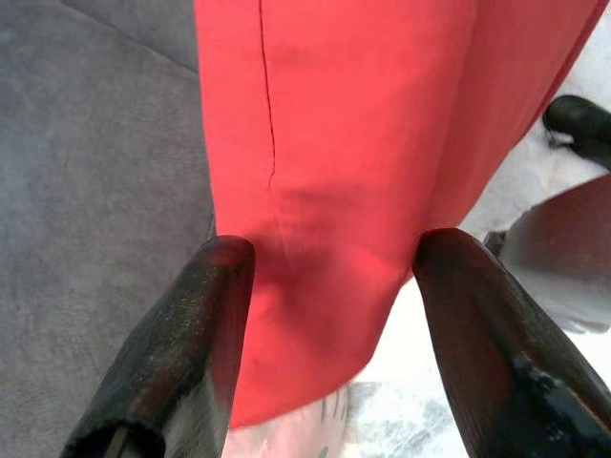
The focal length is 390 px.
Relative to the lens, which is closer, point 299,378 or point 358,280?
point 358,280

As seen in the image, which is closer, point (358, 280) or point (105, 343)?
point (358, 280)

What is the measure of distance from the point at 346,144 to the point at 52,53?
0.391 metres

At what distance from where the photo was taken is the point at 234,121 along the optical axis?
0.083 m

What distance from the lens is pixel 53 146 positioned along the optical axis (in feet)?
1.088

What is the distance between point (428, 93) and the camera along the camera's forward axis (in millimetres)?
66

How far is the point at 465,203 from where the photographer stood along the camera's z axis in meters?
0.116

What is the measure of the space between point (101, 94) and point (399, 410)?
0.591 meters

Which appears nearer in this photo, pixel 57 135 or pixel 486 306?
pixel 486 306

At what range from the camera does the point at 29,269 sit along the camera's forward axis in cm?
33.1

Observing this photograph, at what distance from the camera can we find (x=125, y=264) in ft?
1.043

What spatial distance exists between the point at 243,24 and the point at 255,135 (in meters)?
0.021

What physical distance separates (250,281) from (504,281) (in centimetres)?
5.5

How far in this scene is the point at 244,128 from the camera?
82 millimetres

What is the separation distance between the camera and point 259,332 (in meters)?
0.114

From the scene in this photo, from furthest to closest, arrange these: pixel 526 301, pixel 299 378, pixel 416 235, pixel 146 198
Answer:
pixel 146 198
pixel 299 378
pixel 416 235
pixel 526 301

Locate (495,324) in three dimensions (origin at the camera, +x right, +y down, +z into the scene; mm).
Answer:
(31, 16, 63)

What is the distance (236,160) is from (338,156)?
0.026 metres

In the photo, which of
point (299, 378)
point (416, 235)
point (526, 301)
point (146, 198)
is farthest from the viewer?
point (146, 198)

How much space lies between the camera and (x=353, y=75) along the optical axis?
0.067m

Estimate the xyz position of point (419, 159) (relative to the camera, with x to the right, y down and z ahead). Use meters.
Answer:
(0.021, -0.013, 0.074)

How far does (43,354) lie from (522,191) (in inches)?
25.08

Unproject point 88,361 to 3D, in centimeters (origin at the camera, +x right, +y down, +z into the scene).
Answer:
(-18.5, 11.3, 32.4)
